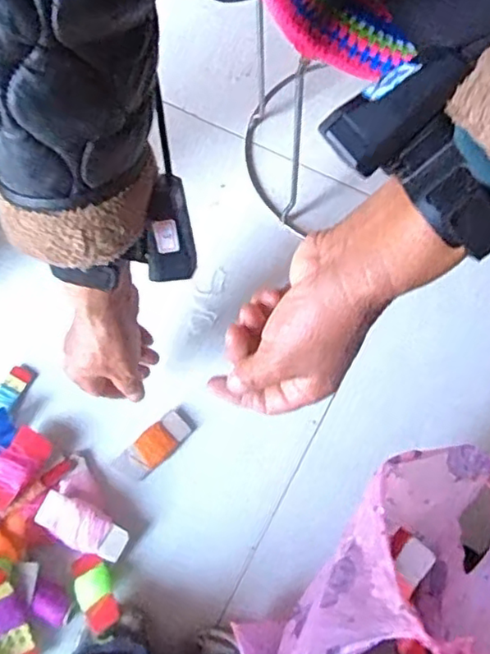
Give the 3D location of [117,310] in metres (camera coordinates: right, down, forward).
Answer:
(-0.091, -0.013, 0.445)

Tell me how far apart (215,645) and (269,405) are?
0.255 m

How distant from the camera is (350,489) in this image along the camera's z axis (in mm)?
563

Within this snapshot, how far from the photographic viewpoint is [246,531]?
565mm

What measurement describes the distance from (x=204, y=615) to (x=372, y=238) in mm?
383

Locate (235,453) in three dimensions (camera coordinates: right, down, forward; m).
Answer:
(-0.008, 0.117, 0.594)

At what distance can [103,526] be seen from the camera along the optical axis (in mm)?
550

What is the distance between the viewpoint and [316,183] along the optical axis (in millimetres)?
687

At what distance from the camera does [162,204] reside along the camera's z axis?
39.7 cm

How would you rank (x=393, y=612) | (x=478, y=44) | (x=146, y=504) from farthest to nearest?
(x=146, y=504) → (x=393, y=612) → (x=478, y=44)

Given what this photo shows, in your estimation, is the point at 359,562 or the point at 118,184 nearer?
the point at 118,184

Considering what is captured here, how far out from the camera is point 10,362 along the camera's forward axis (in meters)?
0.627

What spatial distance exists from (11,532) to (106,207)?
0.352 meters

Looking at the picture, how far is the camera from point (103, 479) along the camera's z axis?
579 millimetres

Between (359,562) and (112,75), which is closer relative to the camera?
(112,75)

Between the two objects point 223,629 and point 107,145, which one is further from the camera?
point 223,629

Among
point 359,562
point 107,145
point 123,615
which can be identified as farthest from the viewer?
point 123,615

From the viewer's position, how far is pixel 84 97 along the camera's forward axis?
0.289 meters

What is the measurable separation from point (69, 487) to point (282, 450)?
0.196m

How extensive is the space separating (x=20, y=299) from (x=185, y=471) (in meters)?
0.248

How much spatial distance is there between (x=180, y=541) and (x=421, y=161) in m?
0.413

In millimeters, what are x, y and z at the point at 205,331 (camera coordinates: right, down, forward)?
(-40, 3, 632)

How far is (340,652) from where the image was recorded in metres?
0.359
